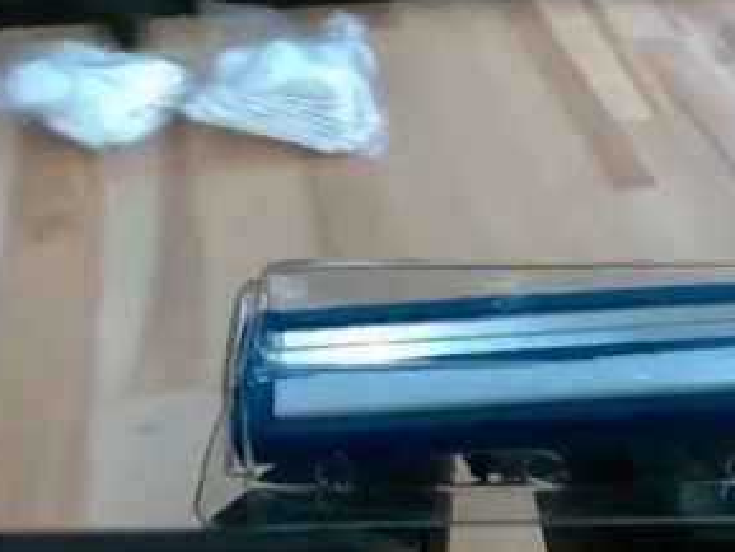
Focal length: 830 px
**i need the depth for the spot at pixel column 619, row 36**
Depth: 49.9 cm.

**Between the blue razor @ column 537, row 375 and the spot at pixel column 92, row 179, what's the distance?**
38.1 cm

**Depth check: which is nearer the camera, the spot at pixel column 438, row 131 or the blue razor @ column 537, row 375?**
That would be the blue razor @ column 537, row 375.

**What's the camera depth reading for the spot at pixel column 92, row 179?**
The spot at pixel column 92, row 179 sits about 40.2 cm away.

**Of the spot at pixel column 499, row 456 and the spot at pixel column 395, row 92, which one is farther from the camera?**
The spot at pixel column 395, row 92.

